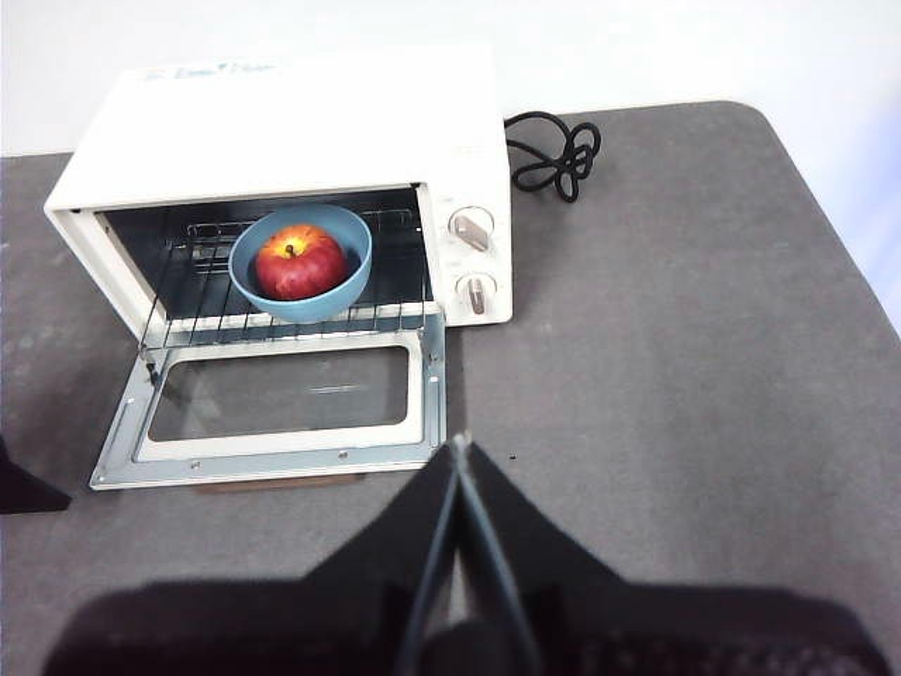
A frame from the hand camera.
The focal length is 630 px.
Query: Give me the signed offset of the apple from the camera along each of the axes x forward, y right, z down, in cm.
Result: 51.6, -13.0, -5.9
